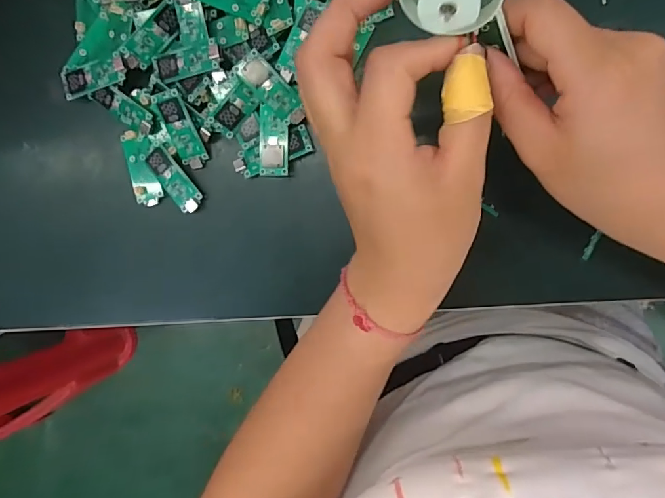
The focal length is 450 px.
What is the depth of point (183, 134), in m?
0.287
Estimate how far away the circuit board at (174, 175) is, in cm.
29.4
